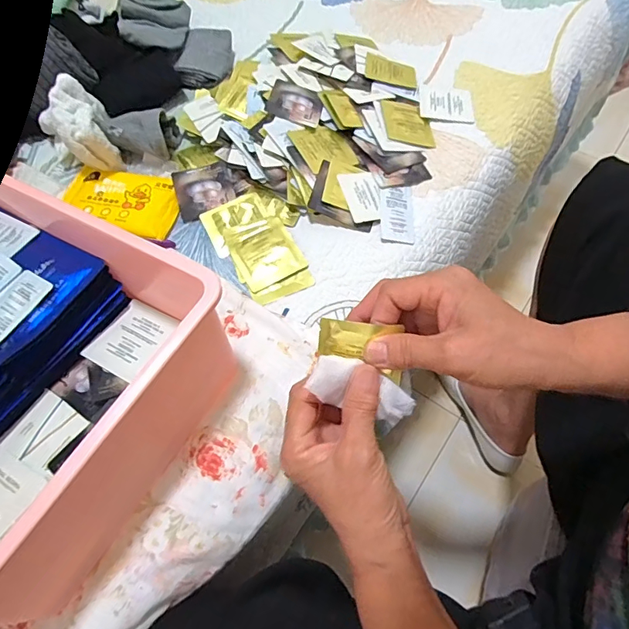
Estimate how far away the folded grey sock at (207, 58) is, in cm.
59.4
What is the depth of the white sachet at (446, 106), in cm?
55.8
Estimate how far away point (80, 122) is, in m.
0.47
